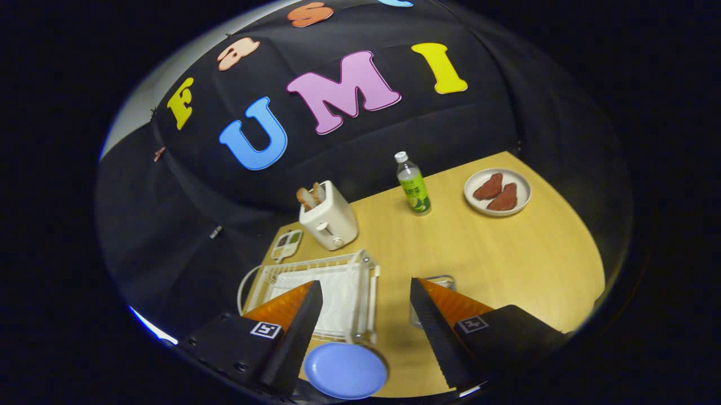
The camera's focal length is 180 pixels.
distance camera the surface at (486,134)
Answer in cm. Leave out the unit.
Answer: 62.3
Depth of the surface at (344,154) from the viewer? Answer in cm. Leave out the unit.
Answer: 71.5
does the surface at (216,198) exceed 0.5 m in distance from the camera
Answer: Yes.
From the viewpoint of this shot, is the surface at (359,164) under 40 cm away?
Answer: No.
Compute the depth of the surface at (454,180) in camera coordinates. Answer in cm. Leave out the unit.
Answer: 57.1
